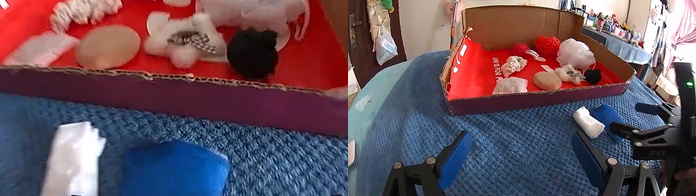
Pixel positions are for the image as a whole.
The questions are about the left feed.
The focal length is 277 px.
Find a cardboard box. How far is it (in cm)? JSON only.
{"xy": [159, 94], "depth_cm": 14.9}
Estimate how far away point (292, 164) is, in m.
0.148
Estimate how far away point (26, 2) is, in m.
0.262
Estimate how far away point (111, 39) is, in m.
0.210
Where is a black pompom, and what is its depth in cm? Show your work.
Pixel: (251, 54)
Endpoints: (226, 54), (277, 54)
Size in pixels = 277 - 226 = 51 px
Physical size ≈ 3.6 cm
Distance = focal length * physical size / size in pixels = 277 * 3.6 / 51 = 19.6 cm
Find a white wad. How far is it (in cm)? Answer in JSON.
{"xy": [76, 171], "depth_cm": 12.7}
